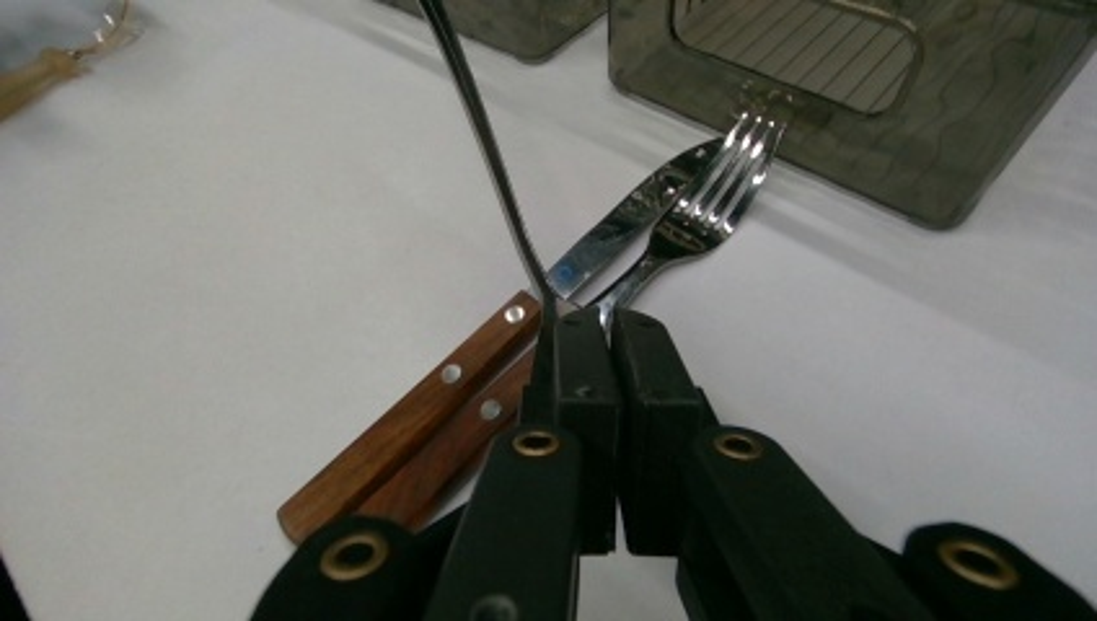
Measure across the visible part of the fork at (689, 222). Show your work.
Actual size ≈ 2.2 cm
Opposite edges: (671, 207), (717, 244)
Size in the image = sqrt((717 - 671)^2 + (244 - 207)^2) = 59 px
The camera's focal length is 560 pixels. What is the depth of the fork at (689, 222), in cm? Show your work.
Depth = focal length * actual size / size in the image = 560 * 2.2 / 59 = 20.9 cm
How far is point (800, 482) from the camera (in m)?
0.062
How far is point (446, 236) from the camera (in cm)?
21.3
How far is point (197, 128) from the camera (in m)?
0.278
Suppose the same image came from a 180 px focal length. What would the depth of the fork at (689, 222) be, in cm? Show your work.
Depth = focal length * actual size / size in the image = 180 * 2.2 / 59 = 6.7 cm
